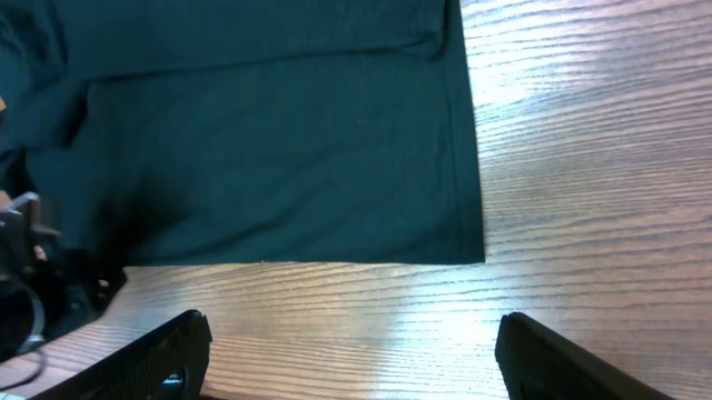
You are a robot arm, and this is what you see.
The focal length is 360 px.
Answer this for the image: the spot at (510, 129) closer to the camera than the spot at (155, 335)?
Nope.
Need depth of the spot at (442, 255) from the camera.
About 306 mm.
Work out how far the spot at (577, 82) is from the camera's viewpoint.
About 251 mm.
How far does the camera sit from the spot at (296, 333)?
About 376 mm.
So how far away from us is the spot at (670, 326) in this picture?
About 257 mm.
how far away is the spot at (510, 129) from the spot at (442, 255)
About 114 mm.
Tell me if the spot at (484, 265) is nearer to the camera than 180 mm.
Nope.
